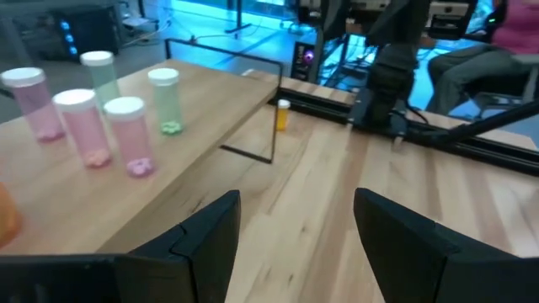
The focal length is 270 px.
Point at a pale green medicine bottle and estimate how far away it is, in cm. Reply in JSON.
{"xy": [163, 77], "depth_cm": 24.7}
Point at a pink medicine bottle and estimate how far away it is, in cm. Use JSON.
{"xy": [124, 108], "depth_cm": 19.3}
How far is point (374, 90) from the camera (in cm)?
57.4
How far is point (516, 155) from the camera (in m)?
0.557
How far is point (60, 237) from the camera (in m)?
0.174
